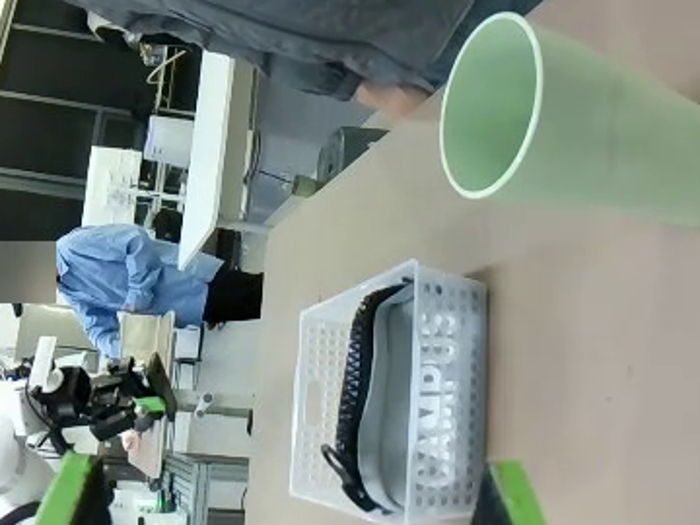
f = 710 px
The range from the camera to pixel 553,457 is 0.538 m.
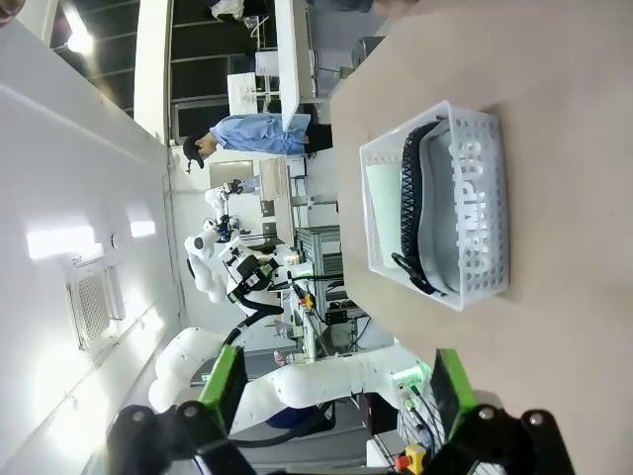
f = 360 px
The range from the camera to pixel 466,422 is 0.089 m.
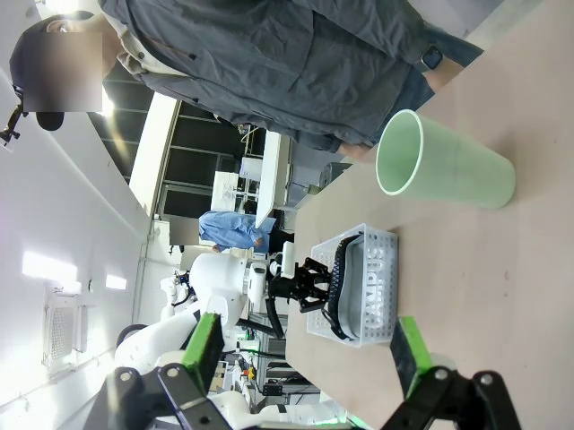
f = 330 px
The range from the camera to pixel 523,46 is 0.279 m.
